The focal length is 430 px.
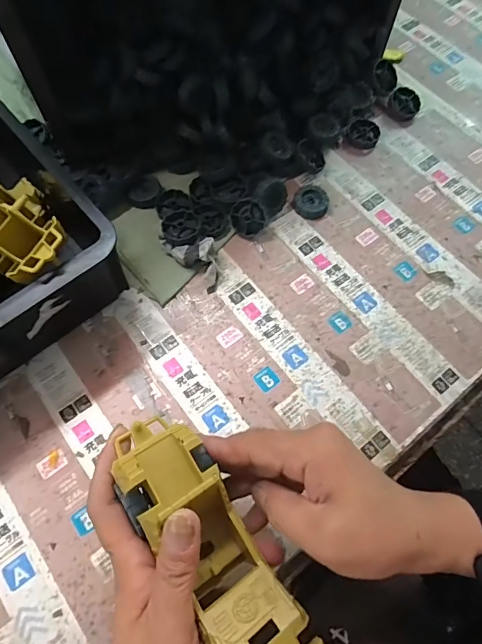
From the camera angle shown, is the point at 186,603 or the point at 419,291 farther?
the point at 419,291

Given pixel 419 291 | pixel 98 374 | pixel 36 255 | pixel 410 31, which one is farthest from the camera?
pixel 410 31

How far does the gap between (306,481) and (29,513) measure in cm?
24.2

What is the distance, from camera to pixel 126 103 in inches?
17.58

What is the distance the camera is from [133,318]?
1.376 feet

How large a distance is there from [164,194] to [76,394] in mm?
229

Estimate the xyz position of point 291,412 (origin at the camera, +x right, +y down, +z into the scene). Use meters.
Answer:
(0.046, 0.082, 0.388)

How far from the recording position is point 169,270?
0.438 meters

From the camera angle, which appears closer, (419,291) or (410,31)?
(419,291)

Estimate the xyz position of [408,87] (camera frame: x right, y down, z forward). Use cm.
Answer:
(21.5, -29.9, 54.4)

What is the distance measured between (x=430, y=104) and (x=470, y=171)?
11.3cm

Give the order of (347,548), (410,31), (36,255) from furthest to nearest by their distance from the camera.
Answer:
(410,31) > (36,255) > (347,548)

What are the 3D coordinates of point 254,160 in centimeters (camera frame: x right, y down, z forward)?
(1.6, -18.6, 49.0)

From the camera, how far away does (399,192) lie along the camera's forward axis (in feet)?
1.598

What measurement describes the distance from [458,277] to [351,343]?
0.460 ft

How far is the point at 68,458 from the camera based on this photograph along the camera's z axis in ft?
1.198

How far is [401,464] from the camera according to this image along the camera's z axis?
0.388 meters

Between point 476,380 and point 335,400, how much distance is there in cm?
13.8

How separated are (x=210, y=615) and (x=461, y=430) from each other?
3.301 ft

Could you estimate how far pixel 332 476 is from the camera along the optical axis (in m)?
0.238

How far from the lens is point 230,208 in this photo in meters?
0.449

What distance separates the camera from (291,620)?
0.762 ft
